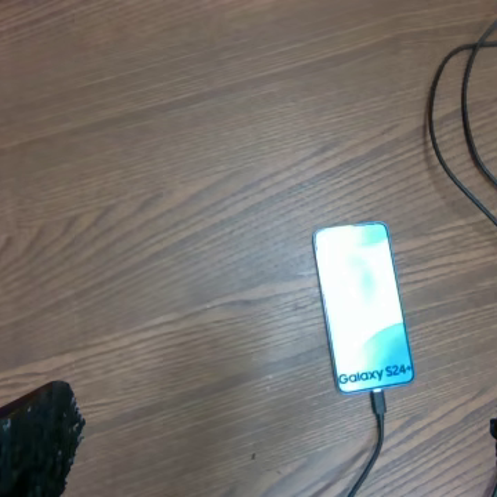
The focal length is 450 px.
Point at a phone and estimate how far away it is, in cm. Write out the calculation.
Location: (370, 351)
Endpoints: (349, 225), (376, 388)
Size in the image = √((376 − 349)² + (388 − 225)²) = 165 px
Actual size ≈ 15.9 cm
Distance from the camera = focal length × actual size ÷ size in the image = 450 × 15.9 ÷ 165 = 43.4 cm
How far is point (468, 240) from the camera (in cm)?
46.4
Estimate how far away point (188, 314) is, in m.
0.426
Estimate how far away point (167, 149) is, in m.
0.455
